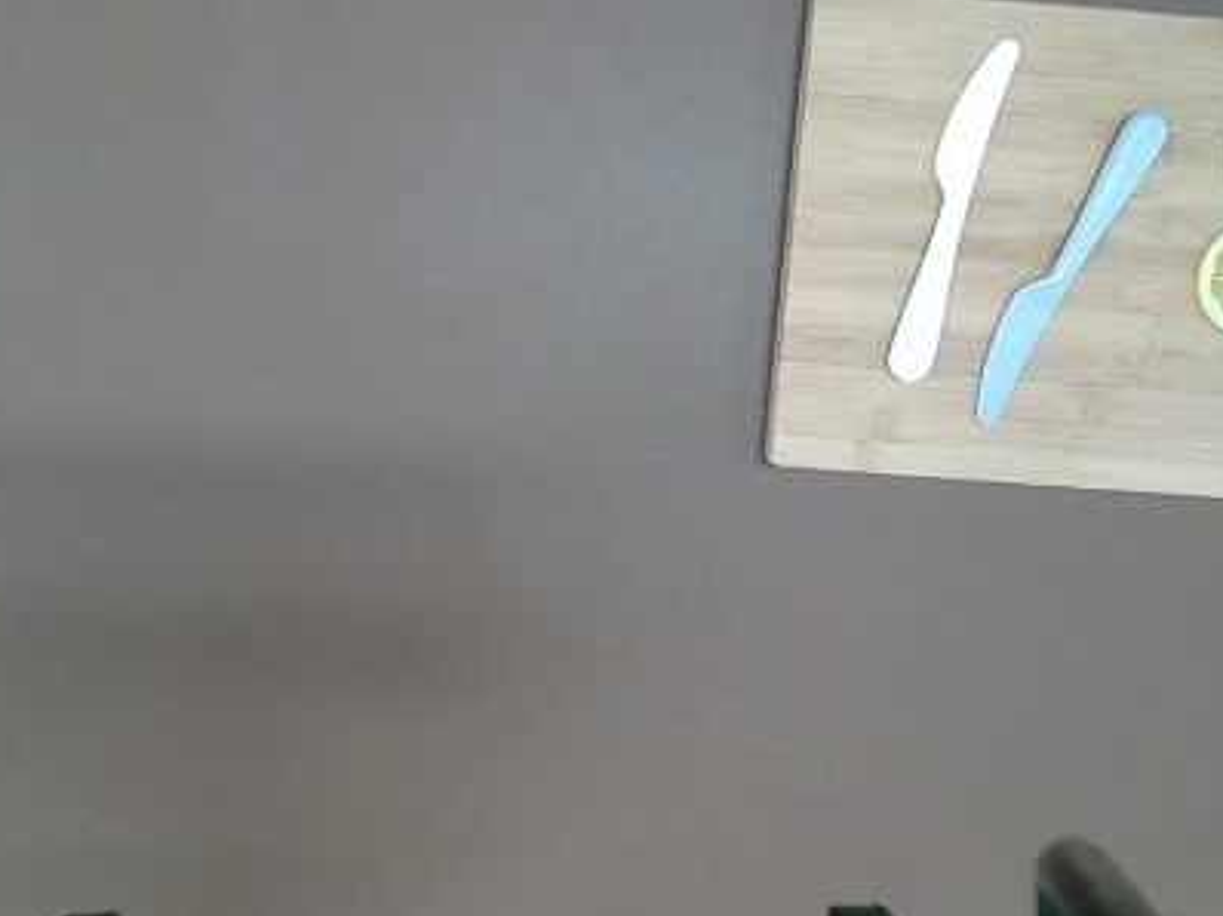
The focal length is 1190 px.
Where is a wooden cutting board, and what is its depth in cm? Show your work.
Location: (1138, 394)
Edge pixels: (1094, 488), (1134, 13)
Apparent size = sqrt((1134 - 1094)^2 + (488 - 13)^2) = 477 px
True size: about 23.9 cm
Depth = focal length * true size / apparent size = 1190 * 23.9 / 477 = 59.6 cm
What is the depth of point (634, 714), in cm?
64.5
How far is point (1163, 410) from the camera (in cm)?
61.5
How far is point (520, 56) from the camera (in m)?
0.594
